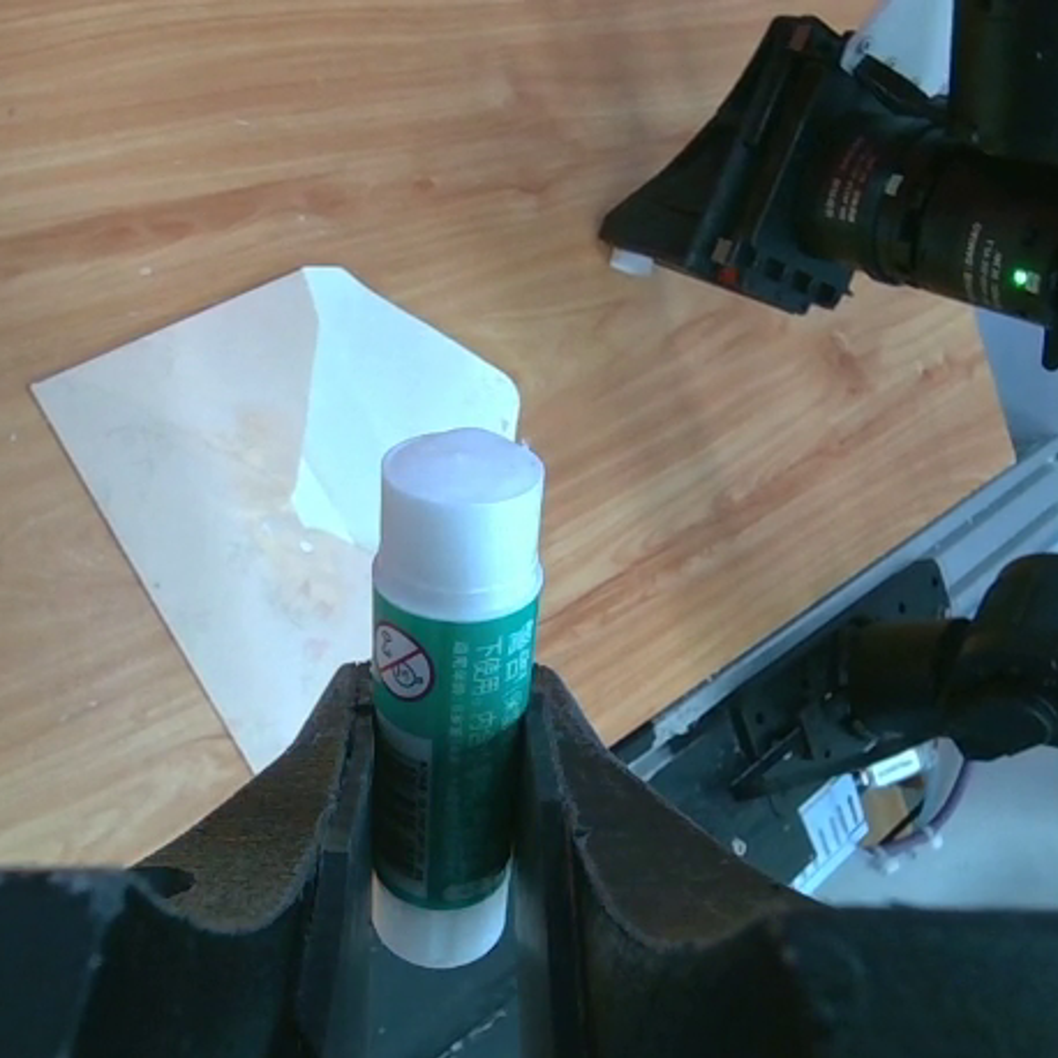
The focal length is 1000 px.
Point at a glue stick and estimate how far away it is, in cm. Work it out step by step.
Position in the image: (460, 576)
Edge pixels: (375, 696), (525, 700)
Apparent size = √((525 − 375)² + (700 − 696)²) = 150 px
Real size ≈ 1.7 cm
Distance from the camera = focal length × real size ÷ apparent size = 1000 × 1.7 ÷ 150 = 11.3 cm
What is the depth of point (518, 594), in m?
0.108
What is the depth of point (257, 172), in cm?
38.0
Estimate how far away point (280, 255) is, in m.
0.382
